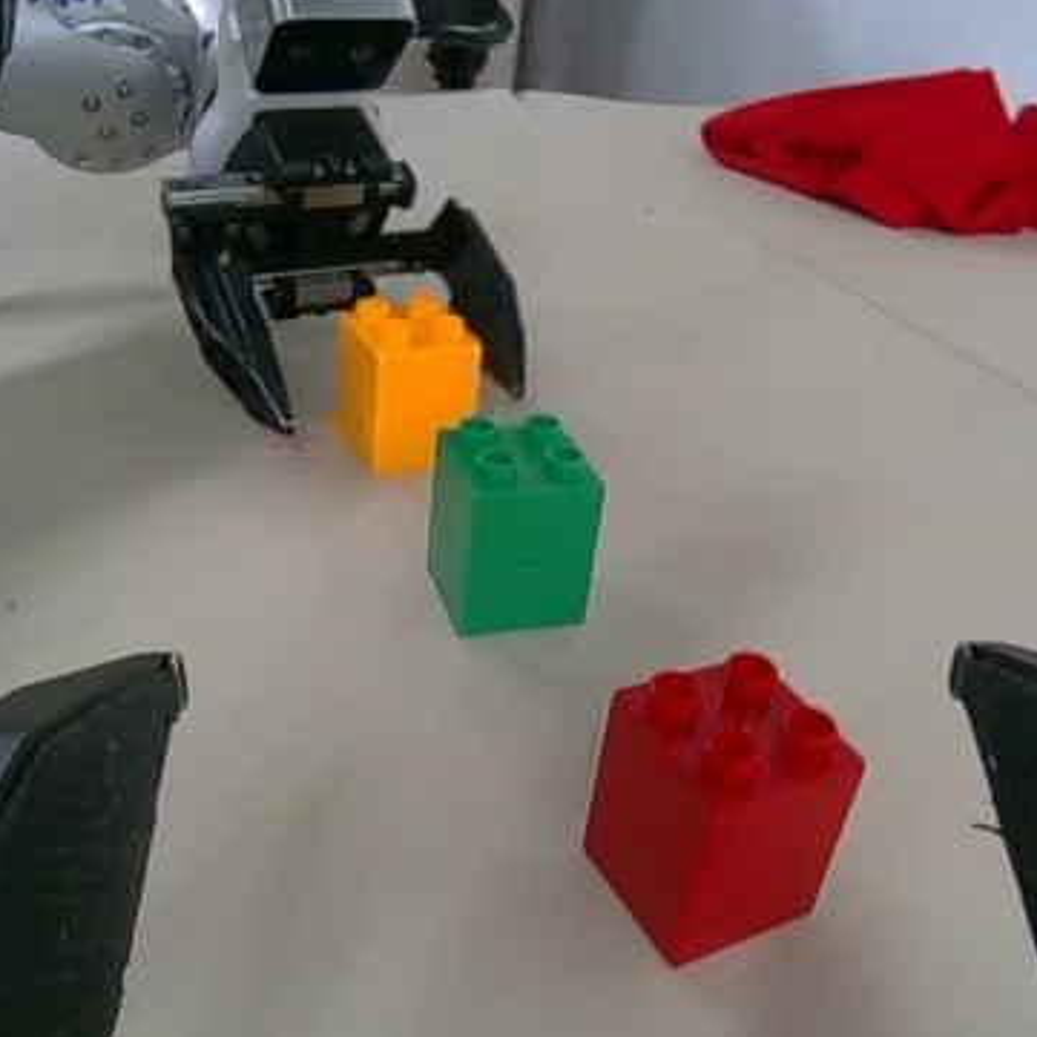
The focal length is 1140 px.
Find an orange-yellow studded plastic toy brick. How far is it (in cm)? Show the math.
Pixel: (409, 386)
Opposite edges: (402, 473), (413, 296)
Apparent size = sqrt((413 - 402)^2 + (473 - 296)^2) = 177 px
True size ≈ 4.9 cm
Distance = focal length * true size / apparent size = 1140 * 4.9 / 177 = 31.6 cm
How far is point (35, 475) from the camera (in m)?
0.304
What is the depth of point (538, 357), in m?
0.406
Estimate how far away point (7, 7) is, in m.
0.335
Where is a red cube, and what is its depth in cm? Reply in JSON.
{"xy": [728, 779], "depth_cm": 17.7}
